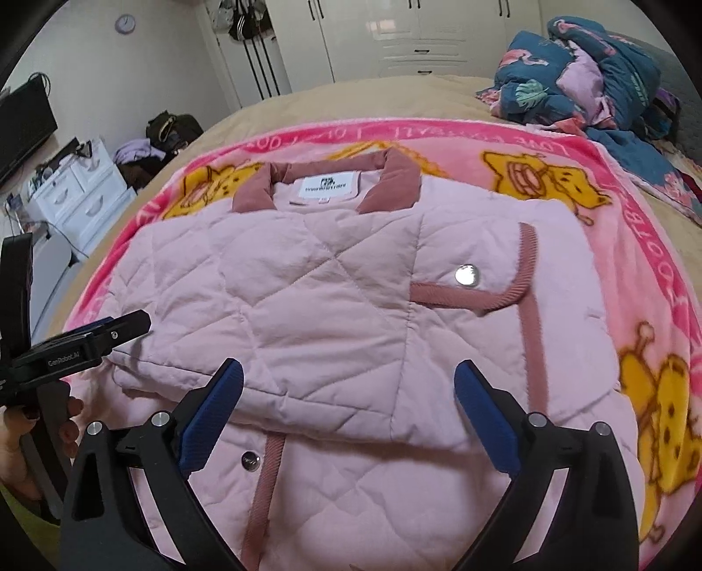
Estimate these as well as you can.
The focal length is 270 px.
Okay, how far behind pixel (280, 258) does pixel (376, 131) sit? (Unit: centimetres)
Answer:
30.0 cm
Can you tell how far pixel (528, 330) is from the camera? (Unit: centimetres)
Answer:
11.4 cm
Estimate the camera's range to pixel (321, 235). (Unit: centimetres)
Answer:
17.7 cm
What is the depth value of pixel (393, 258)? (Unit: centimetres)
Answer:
16.2 cm
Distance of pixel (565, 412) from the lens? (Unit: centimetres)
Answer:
11.1 cm
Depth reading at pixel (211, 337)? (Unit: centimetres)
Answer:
14.7 cm
